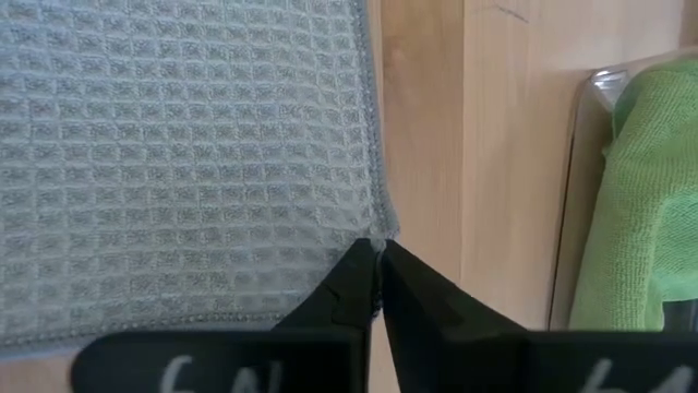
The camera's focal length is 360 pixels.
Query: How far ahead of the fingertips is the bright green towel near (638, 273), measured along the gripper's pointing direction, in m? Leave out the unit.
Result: 0.078
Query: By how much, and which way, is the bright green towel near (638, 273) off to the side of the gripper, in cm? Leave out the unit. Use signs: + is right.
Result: 15.5
